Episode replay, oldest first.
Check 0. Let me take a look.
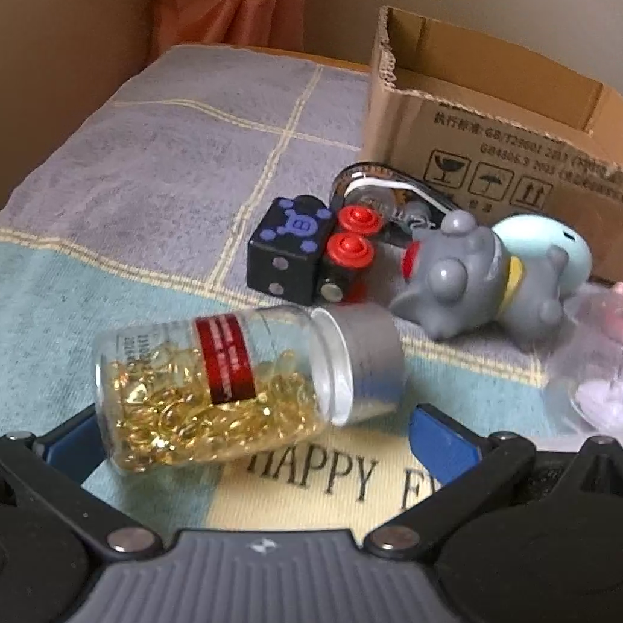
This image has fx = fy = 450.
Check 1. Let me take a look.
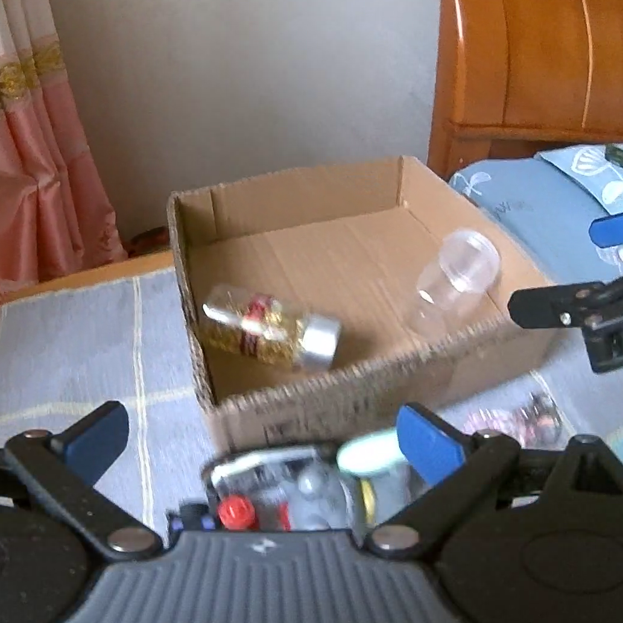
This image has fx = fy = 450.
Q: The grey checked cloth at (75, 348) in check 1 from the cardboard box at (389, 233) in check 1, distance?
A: 0.312 metres.
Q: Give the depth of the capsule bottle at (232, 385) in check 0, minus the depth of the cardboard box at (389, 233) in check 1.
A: -0.310 metres.
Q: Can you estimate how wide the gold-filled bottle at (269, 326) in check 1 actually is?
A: 0.042 metres.
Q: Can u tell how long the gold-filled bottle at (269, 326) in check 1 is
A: 0.093 metres.
